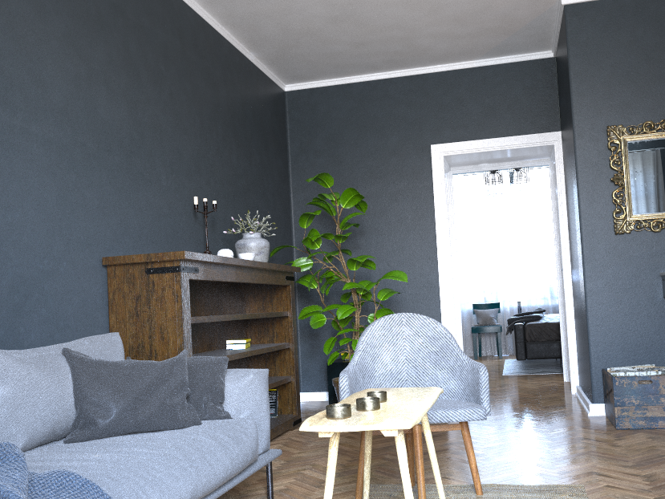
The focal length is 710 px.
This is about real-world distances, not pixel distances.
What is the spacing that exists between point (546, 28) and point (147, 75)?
3272 millimetres

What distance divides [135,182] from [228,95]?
66.2 inches

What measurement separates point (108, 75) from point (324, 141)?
3.12 m

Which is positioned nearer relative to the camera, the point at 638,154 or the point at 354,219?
the point at 638,154

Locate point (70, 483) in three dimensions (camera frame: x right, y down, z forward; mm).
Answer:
(-690, 617, 1876)

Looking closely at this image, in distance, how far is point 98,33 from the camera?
148 inches

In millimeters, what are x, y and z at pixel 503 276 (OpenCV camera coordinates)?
(2571, 405, 10631)

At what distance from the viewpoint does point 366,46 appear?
5.96 meters

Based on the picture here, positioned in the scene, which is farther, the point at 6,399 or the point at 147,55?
the point at 147,55

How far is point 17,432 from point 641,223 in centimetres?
416

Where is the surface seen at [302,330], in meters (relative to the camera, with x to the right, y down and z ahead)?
(-0.28, 0.77, 6.68)

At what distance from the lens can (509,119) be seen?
6.33 meters

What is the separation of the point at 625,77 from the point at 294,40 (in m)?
2.52

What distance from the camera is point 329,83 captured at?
676cm

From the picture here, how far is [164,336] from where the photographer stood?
352 centimetres

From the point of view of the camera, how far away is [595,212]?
5012 millimetres

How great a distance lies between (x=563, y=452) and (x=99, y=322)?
100 inches

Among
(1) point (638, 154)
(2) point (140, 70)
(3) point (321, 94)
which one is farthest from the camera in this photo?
(3) point (321, 94)

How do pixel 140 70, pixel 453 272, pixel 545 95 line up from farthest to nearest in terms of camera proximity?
pixel 453 272 > pixel 545 95 > pixel 140 70

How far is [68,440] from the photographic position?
253 centimetres

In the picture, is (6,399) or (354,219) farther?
(354,219)

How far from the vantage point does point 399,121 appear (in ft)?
21.6

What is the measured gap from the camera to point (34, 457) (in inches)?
91.3
